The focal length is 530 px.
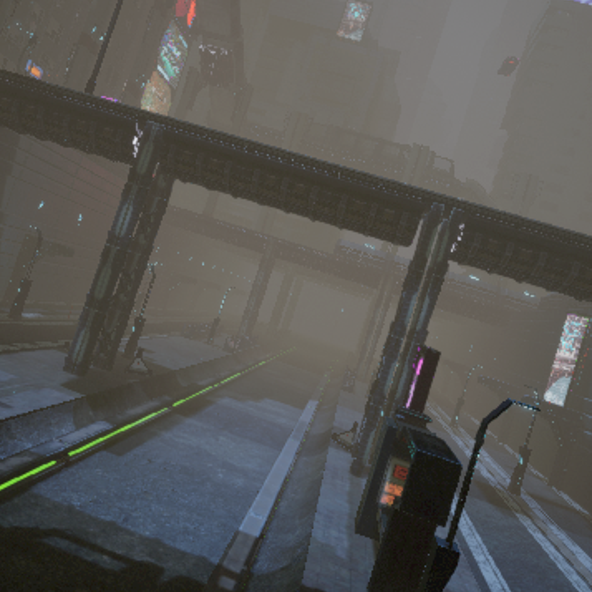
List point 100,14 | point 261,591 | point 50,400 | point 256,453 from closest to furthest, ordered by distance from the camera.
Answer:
point 261,591, point 50,400, point 256,453, point 100,14

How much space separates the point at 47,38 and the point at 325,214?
41112 mm

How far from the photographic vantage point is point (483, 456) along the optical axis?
3665 cm

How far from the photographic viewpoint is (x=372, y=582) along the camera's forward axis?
519 inches

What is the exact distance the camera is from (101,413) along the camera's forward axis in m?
22.5

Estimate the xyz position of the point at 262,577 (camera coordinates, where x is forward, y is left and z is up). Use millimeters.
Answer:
(14262, 860, -7336)

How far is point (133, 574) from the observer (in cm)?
1289

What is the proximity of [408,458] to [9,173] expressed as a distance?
102 ft

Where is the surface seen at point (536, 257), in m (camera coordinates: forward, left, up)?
(21.68, -9.88, 1.62)

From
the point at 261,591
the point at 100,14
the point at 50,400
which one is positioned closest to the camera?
the point at 261,591

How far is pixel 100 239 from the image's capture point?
48834 mm

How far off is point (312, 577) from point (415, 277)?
12926 millimetres

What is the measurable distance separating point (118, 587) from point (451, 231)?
1745 centimetres

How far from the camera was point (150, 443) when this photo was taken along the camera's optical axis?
21.9 metres

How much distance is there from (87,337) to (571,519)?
82.3 ft

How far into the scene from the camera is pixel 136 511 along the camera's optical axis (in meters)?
15.9

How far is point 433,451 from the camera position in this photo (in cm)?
1289

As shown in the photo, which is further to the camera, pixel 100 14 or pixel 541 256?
pixel 100 14

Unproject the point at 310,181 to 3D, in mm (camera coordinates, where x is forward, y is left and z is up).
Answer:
(22861, -661, 5028)

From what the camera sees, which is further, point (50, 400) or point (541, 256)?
point (541, 256)

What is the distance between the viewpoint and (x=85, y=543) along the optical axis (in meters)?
13.5

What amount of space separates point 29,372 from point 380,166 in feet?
186

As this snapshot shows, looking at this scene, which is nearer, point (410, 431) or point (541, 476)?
point (410, 431)
